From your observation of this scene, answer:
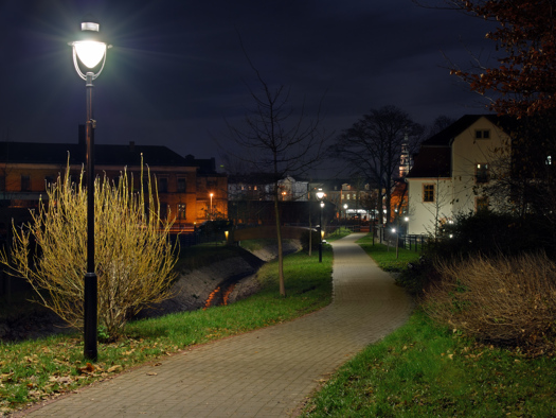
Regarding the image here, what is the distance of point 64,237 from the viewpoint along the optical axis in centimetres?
926

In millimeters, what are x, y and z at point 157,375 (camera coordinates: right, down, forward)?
(-1608, 2208, 7362)

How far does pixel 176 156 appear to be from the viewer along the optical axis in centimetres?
7274

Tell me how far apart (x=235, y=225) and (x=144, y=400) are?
41.8 meters

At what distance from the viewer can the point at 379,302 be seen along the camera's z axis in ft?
49.4

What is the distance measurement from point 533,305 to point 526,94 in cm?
356

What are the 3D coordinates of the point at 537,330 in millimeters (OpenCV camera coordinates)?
(3076, 1437, 6599)

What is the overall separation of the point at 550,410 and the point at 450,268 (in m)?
6.47

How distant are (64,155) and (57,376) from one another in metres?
66.4

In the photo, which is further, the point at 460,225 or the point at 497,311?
the point at 460,225

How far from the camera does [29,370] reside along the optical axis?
23.3ft

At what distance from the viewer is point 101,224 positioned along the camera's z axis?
368 inches

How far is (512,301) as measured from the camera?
23.0 ft

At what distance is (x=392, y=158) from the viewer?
48984 millimetres

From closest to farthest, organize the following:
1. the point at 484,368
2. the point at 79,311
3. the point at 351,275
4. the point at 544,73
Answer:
the point at 484,368 → the point at 544,73 → the point at 79,311 → the point at 351,275

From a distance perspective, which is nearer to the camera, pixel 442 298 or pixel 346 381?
pixel 346 381

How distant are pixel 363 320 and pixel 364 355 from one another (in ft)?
13.6

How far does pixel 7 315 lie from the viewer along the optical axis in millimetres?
18095

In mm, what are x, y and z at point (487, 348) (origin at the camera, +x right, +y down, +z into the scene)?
(2657, 1765, 7048)

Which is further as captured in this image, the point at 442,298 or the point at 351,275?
the point at 351,275

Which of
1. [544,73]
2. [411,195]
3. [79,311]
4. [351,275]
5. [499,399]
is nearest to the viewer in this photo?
[499,399]

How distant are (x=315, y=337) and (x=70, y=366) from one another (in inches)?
179

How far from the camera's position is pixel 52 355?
8.13 m
